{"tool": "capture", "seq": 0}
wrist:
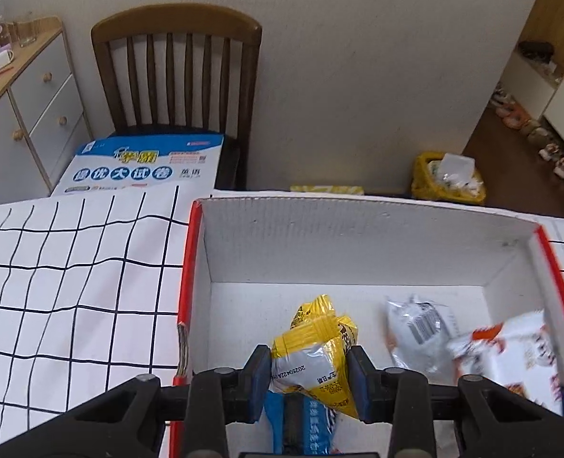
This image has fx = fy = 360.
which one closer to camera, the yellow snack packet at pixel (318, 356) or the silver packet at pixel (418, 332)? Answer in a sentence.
For the yellow snack packet at pixel (318, 356) versus the silver packet at pixel (418, 332), closer to the camera is the yellow snack packet.
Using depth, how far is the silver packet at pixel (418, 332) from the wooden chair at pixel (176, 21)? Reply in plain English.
Straight-line distance, the silver packet at pixel (418, 332) to the wooden chair at pixel (176, 21): 83.3 centimetres.
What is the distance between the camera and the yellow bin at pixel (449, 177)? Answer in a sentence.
Seen from the camera, the yellow bin at pixel (449, 177) lies at a depth of 110.8 centimetres.
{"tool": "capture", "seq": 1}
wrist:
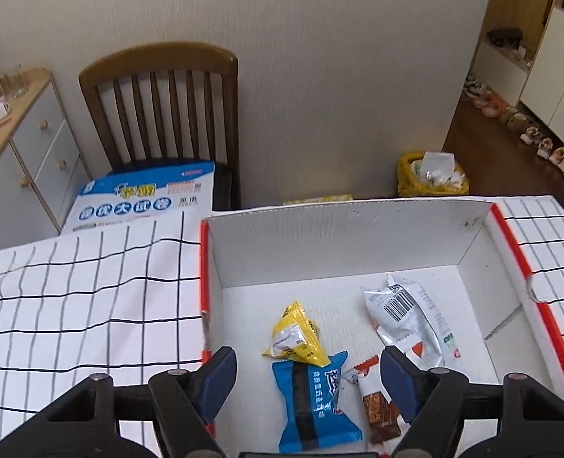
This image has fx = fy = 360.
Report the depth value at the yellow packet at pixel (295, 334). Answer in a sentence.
The depth at the yellow packet at pixel (295, 334) is 29.2 centimetres.
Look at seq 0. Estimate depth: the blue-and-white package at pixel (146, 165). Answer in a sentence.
Relative to the camera, the blue-and-white package at pixel (146, 165) sits at a depth of 81.0 centimetres.
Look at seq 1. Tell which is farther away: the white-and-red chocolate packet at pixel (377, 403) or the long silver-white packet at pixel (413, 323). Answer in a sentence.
Comparing the long silver-white packet at pixel (413, 323) and the white-and-red chocolate packet at pixel (377, 403), the more distant object is the long silver-white packet.
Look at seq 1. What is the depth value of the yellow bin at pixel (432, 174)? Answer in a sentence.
Along the camera's viewing axis, the yellow bin at pixel (432, 174) is 118.0 centimetres out.
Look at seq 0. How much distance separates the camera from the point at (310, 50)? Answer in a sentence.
The point at (310, 50) appears at a camera distance of 87.8 centimetres.
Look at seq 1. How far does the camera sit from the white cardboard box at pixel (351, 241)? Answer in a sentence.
In camera coordinates, the white cardboard box at pixel (351, 241) has a depth of 33.3 centimetres.
